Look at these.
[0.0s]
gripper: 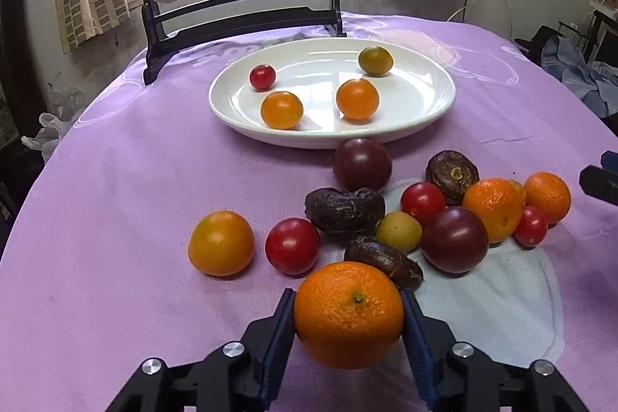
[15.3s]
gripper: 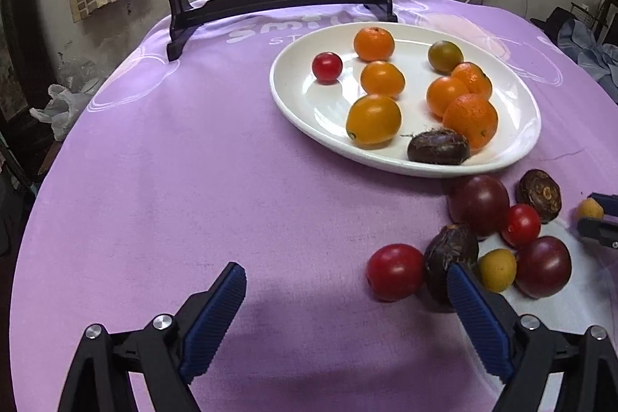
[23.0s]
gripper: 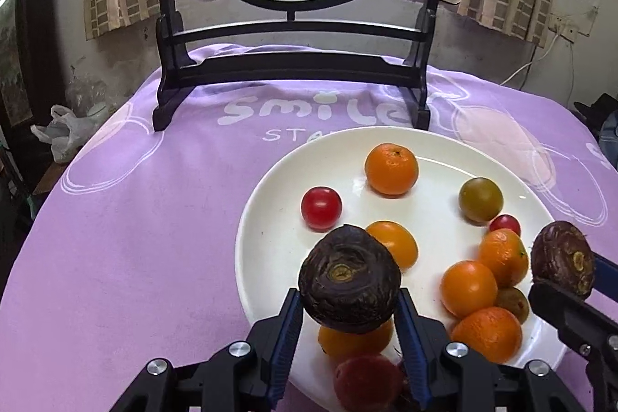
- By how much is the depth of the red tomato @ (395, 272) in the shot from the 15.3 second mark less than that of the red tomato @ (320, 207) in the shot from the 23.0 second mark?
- 6.8 cm
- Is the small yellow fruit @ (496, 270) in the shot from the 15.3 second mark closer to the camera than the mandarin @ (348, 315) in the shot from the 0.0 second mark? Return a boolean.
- false
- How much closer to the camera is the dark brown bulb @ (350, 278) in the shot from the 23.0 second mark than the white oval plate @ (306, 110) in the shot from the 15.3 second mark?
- 11.3 cm
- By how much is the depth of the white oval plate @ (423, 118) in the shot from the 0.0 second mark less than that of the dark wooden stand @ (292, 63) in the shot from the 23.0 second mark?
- 12.3 cm
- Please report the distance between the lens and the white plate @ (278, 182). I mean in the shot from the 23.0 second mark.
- about 20.9 cm
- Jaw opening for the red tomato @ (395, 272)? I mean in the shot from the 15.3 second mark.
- about 2.9 cm
